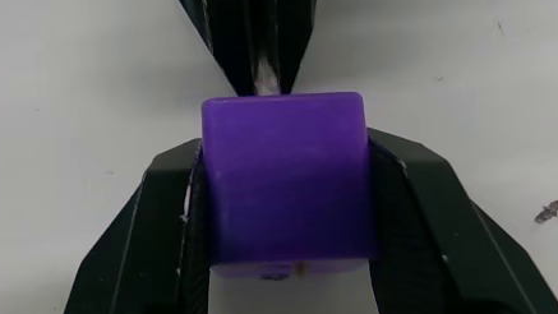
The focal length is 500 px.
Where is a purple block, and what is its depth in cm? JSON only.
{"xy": [286, 158], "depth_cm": 8.1}
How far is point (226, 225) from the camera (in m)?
0.079
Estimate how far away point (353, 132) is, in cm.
8.2
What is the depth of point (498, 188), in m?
0.105
